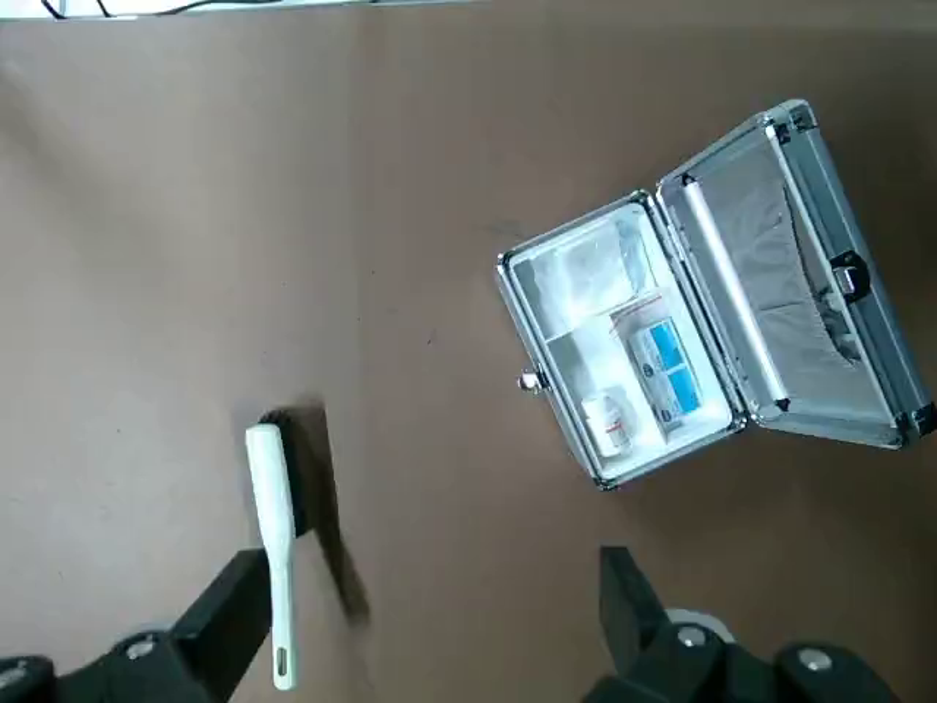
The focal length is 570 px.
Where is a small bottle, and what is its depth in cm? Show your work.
Location: (603, 413)
Edge pixels: (596, 395), (616, 455)
Span in pixels = √((616 − 596)² + (455 − 395)²) = 63 px
Actual span ≈ 6.1 cm
Distance = focal length × actual span / span in pixels = 570 × 6.1 / 63 = 55.2 cm
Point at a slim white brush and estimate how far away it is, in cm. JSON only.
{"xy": [261, 438], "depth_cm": 60.5}
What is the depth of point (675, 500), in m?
0.663
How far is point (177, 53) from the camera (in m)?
0.643
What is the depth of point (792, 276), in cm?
44.1
